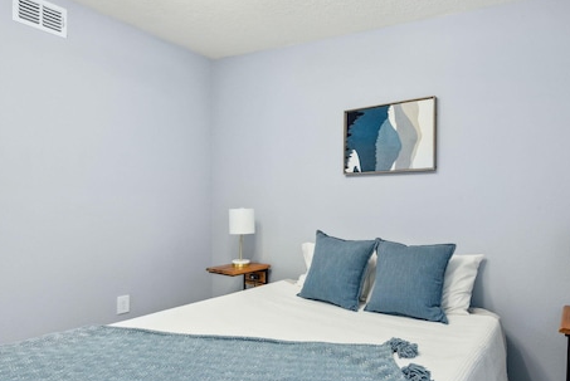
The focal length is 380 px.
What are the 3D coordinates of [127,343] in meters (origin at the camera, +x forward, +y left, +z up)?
(1.65, 0.65, -0.64)

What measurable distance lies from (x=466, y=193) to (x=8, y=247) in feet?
9.20

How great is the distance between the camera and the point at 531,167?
6.95 ft

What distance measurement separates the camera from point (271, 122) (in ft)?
10.8

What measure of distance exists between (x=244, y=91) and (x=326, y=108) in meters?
0.88

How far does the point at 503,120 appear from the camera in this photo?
2222 mm

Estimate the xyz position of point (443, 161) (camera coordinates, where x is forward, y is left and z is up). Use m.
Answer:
(2.43, -1.05, 0.19)

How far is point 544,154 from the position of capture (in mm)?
2085

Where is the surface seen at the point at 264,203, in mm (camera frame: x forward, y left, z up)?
(3324, 161, -111)

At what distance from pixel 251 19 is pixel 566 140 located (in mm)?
2189

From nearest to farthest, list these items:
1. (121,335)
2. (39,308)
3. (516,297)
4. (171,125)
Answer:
(121,335) < (516,297) < (39,308) < (171,125)

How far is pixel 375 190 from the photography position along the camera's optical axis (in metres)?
2.71

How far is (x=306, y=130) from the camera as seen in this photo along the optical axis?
3.09 metres

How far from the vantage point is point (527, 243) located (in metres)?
2.11

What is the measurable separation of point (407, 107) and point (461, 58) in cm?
45

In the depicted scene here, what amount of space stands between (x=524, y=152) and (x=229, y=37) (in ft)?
7.60

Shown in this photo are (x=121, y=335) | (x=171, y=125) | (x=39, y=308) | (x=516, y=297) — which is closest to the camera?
(x=121, y=335)

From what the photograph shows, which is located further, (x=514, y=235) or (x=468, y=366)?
(x=514, y=235)

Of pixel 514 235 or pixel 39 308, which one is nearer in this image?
pixel 514 235

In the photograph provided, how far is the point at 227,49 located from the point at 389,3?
1547 millimetres

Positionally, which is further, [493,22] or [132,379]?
[493,22]

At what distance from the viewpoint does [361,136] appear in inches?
109

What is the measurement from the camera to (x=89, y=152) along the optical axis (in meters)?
2.83
